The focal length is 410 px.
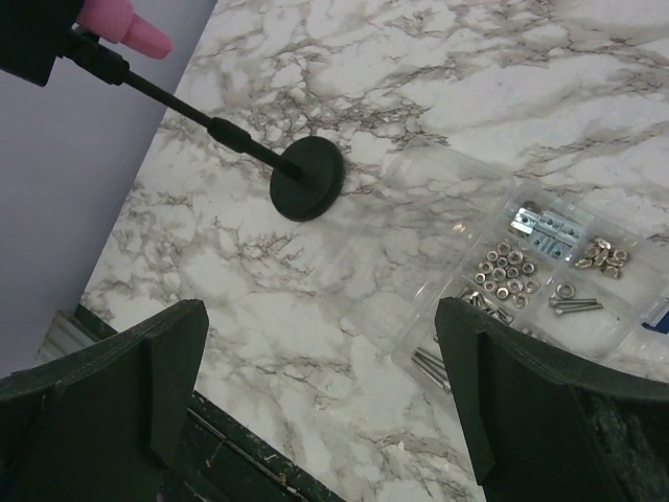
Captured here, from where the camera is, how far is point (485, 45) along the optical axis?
17.98 inches

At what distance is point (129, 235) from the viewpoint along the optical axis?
692 mm

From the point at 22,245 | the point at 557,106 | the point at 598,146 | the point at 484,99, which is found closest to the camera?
the point at 598,146

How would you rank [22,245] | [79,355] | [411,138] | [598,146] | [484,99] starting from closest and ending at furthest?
[79,355], [598,146], [484,99], [411,138], [22,245]

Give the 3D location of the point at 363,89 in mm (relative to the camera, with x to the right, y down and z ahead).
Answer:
(33, -211, 526)

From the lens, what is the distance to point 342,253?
47.1 cm

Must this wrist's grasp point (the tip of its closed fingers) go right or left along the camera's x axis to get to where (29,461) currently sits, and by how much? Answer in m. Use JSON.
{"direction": "left", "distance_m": 0.042}

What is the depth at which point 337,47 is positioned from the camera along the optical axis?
0.573 metres

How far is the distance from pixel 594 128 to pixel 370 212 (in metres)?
0.231

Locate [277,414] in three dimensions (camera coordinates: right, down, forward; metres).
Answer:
(-0.067, 0.180, 0.455)

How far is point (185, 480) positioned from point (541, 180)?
0.518m

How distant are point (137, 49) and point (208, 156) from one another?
0.332 m

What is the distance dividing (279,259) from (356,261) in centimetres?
11.0

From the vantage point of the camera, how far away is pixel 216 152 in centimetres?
63.9

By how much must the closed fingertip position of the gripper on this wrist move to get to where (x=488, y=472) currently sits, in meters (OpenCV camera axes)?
(0.044, 0.035, -0.048)

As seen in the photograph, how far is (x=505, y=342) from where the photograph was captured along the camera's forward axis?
0.315 feet

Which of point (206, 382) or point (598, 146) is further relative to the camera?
point (206, 382)

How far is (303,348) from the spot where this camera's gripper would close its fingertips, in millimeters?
326

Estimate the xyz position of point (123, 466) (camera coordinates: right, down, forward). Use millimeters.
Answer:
(-48, 48, 91)

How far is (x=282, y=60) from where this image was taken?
624mm

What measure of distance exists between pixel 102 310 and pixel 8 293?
157 millimetres

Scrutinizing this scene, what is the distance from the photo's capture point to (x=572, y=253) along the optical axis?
0.350 metres

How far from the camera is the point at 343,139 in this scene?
52.0 centimetres

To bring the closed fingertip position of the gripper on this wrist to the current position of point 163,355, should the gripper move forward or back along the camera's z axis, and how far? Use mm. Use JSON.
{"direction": "back", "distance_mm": 38}

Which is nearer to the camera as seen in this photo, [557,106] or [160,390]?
[160,390]

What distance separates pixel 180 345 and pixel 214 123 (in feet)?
1.077

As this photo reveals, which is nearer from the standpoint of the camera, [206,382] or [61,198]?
[206,382]
